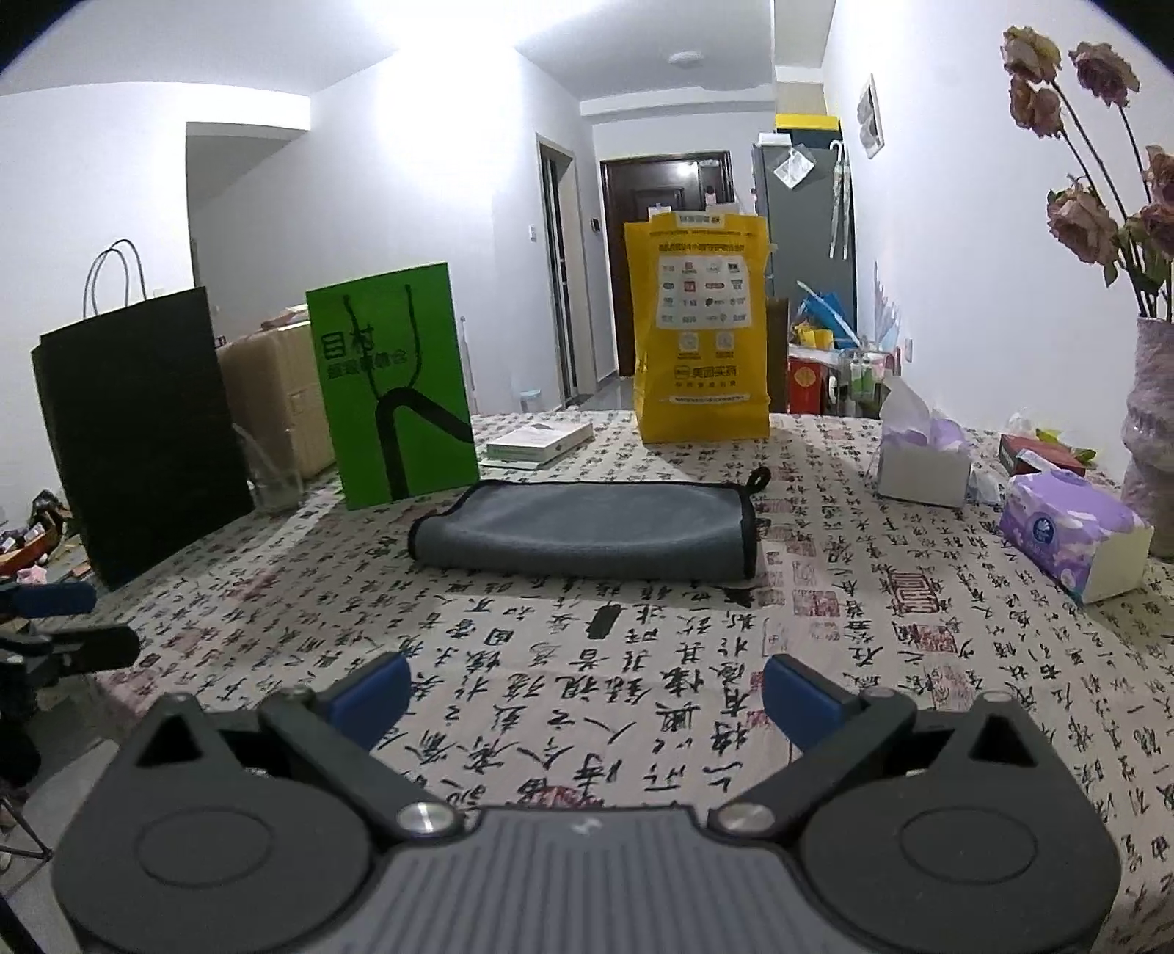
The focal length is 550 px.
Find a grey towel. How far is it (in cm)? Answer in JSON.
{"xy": [613, 531], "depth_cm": 46.7}
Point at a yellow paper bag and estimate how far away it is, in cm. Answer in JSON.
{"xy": [695, 266], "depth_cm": 59.6}
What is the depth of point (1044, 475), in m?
0.378
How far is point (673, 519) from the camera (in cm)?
48.3
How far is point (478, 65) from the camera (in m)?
2.268
